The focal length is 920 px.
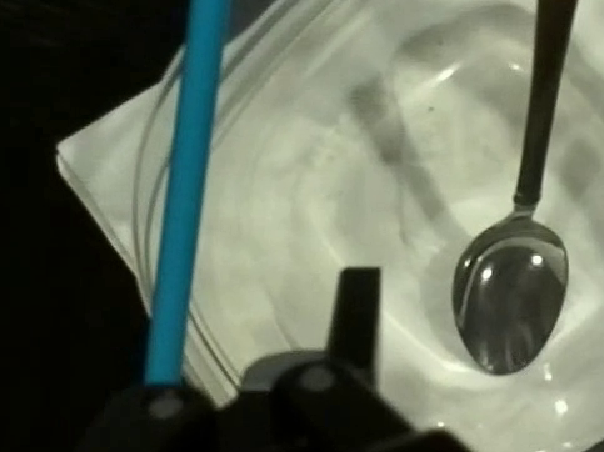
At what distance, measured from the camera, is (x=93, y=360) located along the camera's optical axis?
283mm

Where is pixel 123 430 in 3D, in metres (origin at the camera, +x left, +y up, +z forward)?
(0.021, -0.024, 0.112)

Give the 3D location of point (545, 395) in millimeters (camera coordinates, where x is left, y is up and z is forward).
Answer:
(-77, -54, 283)

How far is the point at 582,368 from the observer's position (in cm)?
28.2

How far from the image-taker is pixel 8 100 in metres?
0.27

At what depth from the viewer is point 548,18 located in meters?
0.19

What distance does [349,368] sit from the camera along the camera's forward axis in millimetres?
126

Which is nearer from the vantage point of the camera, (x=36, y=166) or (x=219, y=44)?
(x=219, y=44)

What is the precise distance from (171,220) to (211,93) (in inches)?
0.98

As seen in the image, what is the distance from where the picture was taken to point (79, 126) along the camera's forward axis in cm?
27.0

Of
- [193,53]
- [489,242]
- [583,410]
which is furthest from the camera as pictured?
[583,410]

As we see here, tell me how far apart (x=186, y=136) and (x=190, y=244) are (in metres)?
0.02

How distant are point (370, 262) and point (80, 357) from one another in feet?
0.30

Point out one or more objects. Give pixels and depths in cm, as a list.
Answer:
- blue straw (196,116): 17.0 cm
- metal spoon (550,41): 19.8 cm

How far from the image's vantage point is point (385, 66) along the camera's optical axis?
0.866 ft

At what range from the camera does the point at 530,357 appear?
27.6 centimetres

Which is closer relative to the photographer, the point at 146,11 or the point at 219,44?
the point at 219,44
